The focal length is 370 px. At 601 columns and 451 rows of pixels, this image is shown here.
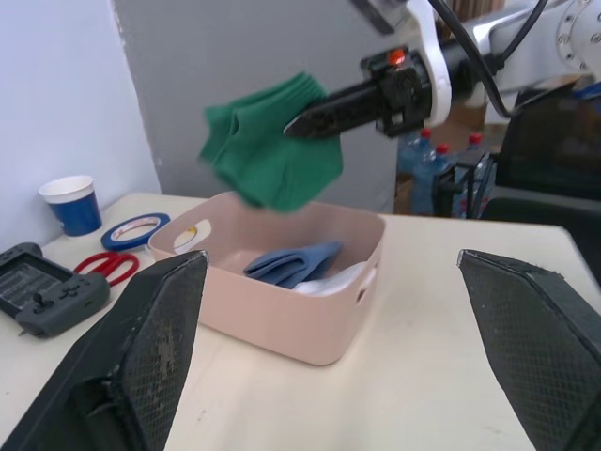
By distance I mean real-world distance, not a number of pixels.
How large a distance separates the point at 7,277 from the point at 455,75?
59.0cm

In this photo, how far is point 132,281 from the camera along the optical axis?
0.077 metres

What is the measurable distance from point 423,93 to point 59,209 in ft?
1.984

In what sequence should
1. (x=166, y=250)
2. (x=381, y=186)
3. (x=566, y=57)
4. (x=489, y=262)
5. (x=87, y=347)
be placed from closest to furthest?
(x=87, y=347)
(x=489, y=262)
(x=566, y=57)
(x=166, y=250)
(x=381, y=186)

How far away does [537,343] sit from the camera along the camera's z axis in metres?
0.069

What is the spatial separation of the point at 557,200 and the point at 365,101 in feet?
3.071

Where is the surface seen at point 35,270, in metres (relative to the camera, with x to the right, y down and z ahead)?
(-0.373, 0.063, 0.513)

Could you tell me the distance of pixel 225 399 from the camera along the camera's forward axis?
326mm

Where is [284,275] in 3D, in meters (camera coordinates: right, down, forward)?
(-0.019, 0.056, 0.411)

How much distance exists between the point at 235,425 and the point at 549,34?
1.222 ft

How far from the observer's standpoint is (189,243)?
0.460m

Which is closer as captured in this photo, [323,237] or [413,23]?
[413,23]

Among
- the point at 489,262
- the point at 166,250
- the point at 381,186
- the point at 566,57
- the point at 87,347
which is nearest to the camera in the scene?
the point at 87,347

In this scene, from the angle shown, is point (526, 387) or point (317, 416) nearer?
point (526, 387)

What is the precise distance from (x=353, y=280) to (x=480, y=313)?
0.225 m

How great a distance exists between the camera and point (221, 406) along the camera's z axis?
1.053ft

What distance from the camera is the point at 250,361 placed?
0.359 meters

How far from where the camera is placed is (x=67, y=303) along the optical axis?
16.48 inches

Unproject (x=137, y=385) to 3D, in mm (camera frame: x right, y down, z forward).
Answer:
(-27, 27, 61)

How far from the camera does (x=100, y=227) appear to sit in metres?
0.663

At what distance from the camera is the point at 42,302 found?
16.57 inches

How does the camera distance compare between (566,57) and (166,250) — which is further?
(166,250)

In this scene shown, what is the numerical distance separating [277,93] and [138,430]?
23.9 centimetres
